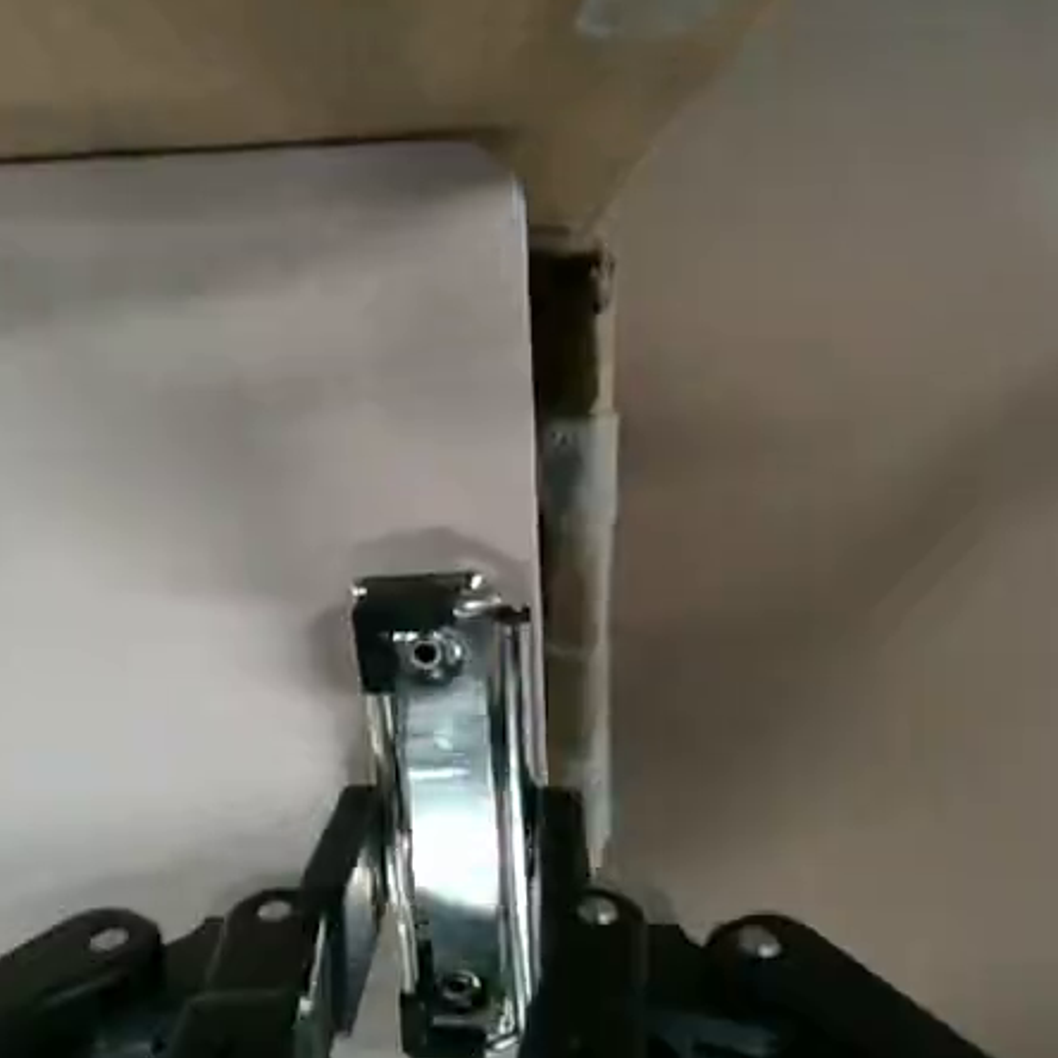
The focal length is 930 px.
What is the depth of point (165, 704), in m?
0.160
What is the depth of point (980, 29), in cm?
36.7
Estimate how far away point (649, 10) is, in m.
0.101
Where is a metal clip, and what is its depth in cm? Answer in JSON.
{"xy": [444, 649], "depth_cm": 14.5}
